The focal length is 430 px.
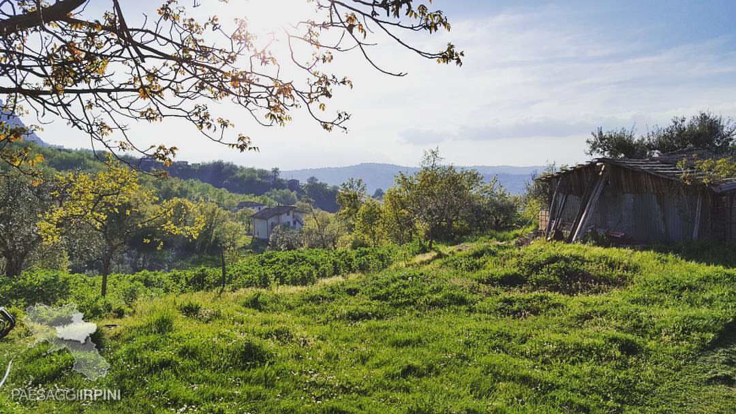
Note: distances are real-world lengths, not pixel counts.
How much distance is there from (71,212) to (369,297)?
9858 millimetres

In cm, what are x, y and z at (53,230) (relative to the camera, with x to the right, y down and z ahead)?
(-978, 73, 1325)

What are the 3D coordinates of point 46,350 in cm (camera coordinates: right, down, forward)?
(-550, 246, 729)

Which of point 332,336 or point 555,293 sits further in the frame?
point 555,293

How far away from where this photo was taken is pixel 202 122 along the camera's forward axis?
6176mm

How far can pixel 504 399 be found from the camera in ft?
21.6

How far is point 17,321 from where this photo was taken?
935 centimetres

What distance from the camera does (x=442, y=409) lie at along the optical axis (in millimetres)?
6148

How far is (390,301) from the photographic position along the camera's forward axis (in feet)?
41.4

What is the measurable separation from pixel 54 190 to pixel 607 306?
51.8 feet

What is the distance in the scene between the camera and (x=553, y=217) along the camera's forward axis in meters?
24.9

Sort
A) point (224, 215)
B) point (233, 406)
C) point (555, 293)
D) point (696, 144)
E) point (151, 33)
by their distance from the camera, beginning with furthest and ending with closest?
1. point (224, 215)
2. point (696, 144)
3. point (555, 293)
4. point (233, 406)
5. point (151, 33)

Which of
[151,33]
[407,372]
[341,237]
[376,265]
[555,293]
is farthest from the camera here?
[341,237]

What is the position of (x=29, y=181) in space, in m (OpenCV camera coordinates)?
(-23.46, -1.77, 29.55)

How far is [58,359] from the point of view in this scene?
6.92m

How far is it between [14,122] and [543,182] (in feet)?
93.6

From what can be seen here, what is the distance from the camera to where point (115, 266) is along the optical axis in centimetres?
5316

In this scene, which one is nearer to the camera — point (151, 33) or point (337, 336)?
point (151, 33)

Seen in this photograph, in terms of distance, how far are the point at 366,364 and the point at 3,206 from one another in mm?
29091

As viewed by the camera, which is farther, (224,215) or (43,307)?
(224,215)

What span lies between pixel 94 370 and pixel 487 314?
8.65 metres

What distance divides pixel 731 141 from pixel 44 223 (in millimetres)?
43572

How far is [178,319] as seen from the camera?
1009 centimetres
